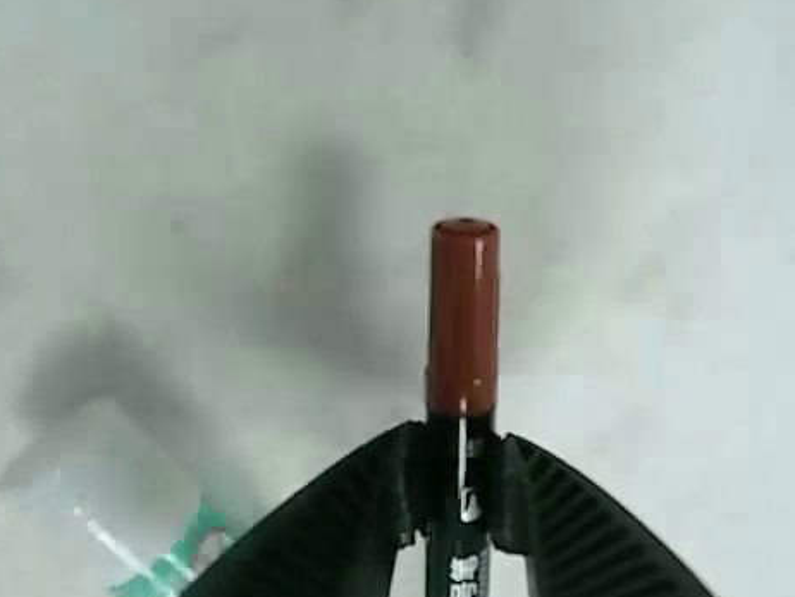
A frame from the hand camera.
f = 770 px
- For my lab report, what is the width of the brown-capped marker @ 462,307?
- ~1.1cm
- What length does the brown-capped marker @ 462,307 have?
- ~3.0cm
